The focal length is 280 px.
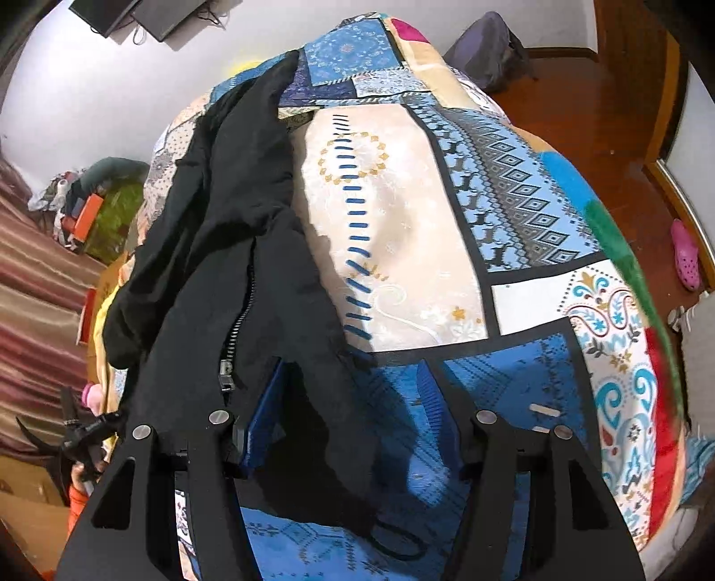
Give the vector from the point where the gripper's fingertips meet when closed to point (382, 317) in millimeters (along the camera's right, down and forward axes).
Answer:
(15, -26, 7)

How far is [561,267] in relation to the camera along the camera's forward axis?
0.385 ft

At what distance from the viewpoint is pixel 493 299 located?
0.12 m

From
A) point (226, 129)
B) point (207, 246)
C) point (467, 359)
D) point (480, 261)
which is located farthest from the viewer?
point (226, 129)

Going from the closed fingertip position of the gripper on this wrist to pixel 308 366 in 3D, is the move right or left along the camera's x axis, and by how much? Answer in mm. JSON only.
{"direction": "left", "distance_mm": 20}

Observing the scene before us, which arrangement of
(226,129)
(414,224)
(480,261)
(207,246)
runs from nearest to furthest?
(480,261) < (414,224) < (207,246) < (226,129)

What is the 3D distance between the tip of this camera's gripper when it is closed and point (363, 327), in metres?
0.02

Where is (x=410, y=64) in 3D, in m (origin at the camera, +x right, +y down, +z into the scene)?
(0.126, -0.478, 0.410)

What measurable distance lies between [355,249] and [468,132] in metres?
0.14

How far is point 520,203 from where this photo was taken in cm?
14.5

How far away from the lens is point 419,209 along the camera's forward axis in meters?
0.16

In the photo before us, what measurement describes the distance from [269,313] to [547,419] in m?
0.15

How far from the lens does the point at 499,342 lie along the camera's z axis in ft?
0.37

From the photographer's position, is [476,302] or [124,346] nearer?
[476,302]

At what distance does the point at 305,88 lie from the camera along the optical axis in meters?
0.45

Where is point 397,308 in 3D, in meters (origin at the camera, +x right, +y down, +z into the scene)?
(0.024, 0.007, 0.137)

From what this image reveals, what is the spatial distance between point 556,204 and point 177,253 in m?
0.30

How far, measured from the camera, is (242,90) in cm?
24.6

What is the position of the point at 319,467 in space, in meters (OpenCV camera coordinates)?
(-0.013, 0.075, 0.103)

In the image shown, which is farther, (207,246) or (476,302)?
(207,246)

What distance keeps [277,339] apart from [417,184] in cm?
13.0

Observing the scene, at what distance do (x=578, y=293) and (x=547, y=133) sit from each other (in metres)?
1.10

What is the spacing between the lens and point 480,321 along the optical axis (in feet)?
0.39

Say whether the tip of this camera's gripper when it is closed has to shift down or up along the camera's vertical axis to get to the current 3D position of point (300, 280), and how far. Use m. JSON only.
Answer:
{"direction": "up", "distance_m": 0.044}

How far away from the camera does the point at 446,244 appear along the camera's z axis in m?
0.15

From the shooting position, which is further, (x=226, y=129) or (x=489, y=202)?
(x=226, y=129)

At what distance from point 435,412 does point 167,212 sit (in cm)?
29.8
